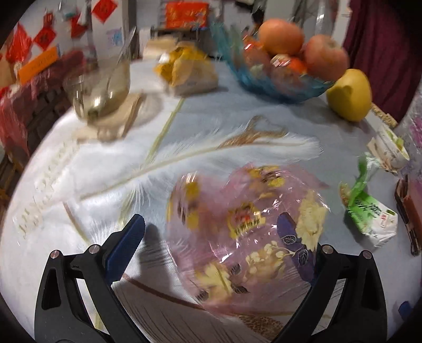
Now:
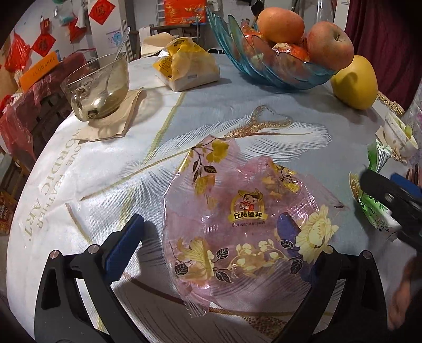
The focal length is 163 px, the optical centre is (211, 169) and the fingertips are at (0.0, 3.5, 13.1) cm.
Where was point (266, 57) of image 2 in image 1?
[264, 68]
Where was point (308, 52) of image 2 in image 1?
[305, 65]
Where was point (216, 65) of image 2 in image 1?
[216, 73]
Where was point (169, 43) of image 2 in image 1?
[170, 49]
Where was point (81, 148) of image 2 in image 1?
[80, 148]
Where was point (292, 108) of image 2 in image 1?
[287, 119]
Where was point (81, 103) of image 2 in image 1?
[83, 103]
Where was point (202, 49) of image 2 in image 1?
[202, 54]
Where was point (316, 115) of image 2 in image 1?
[310, 126]
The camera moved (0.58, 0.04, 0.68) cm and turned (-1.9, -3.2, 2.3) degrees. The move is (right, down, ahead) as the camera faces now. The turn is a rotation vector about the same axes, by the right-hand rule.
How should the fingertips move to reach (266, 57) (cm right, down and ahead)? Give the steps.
In image 1: (264, 68)
Lens distortion: too large to triangulate
Depth: about 19.3 cm
Right of the camera: about 8.4 cm
Down from the camera: about -17.0 cm
Offset = (right, down, depth) - fingertips = (8.4, -17.0, 19.3) - (0.0, 3.5, 13.1) = (8.4, -20.5, 6.2) cm
Would closing now pinch that exact spot? no
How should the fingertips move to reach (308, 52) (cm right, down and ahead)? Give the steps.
In image 1: (305, 65)
Lens distortion: too large to triangulate
Depth: about 17.1 cm
Right of the camera: about 15.3 cm
Down from the camera: about -18.3 cm
Offset = (right, down, depth) - fingertips = (15.3, -18.3, 17.1) - (0.0, 3.5, 13.1) = (15.3, -21.8, 4.0) cm
Would closing now pinch that exact spot? no
